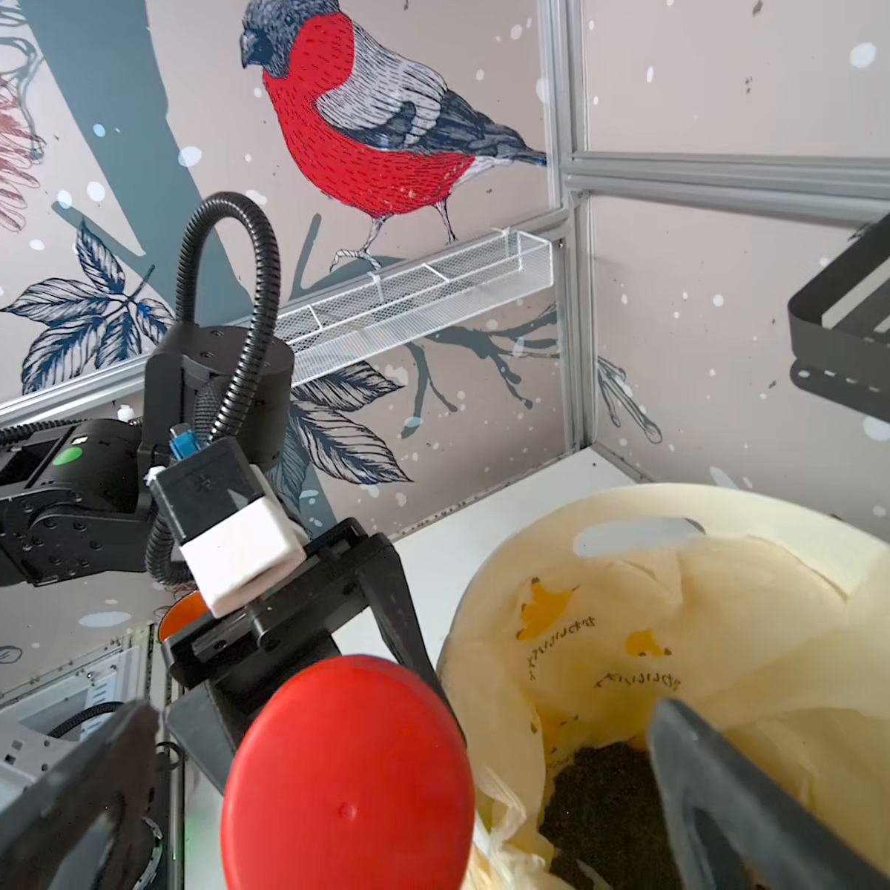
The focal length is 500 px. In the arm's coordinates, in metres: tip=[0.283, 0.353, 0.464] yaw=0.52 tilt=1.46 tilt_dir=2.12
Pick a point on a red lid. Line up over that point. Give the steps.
Red lid: at (348, 802)
Where the gripper would land: (442, 848)
Offset right in the image ≈ -0.022 m
Offset up in the image ≈ 0.006 m
Image right, in the arm's axes = (cos(yaw), sin(yaw)) = (cos(0.52), sin(0.52)) = (0.868, 0.497)
Image up, in the arm's axes = (-sin(yaw), cos(yaw)) = (-0.497, 0.868)
Move = offset right × image right + offset up × image up = -0.022 × (0.868, 0.497) + 0.006 × (-0.497, 0.868) = (-0.022, -0.006) m
Goal = tip + move = (0.283, 0.353) + (-0.022, -0.006) = (0.261, 0.347) m
Length of the move = √((-0.022)² + (-0.006)²) = 0.023 m
Lined up before moving (within 0.02 m)? 0.023 ≥ 0.02, so no
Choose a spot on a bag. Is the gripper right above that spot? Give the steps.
Bag: at (888, 687)
Where the gripper would land: (442, 848)
Offset right in the image ≈ 0.225 m
Offset up in the image ≈ 0.106 m
Image right, in the arm's axes = (cos(yaw), sin(yaw)) = (cos(0.52), sin(0.52)) = (0.868, 0.497)
Image up, in the arm's axes = (-sin(yaw), cos(yaw)) = (-0.497, 0.868)
Move = offset right × image right + offset up × image up = 0.225 × (0.868, 0.497) + 0.106 × (-0.497, 0.868) = (0.143, 0.204) m
Goal = tip + move = (0.283, 0.353) + (0.143, 0.204) = (0.426, 0.557) m
Length of the move = √(0.143² + 0.204²) = 0.249 m
Lined up (within 0.02 m)? 0.249 ≥ 0.02, so no
